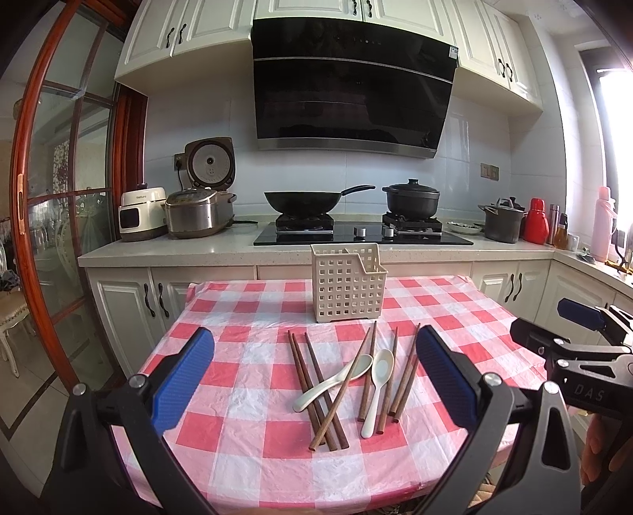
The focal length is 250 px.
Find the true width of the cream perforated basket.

14.7 cm

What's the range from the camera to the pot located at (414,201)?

88.8 cm

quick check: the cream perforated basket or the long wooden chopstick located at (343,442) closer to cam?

the long wooden chopstick

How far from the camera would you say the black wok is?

86.9 cm

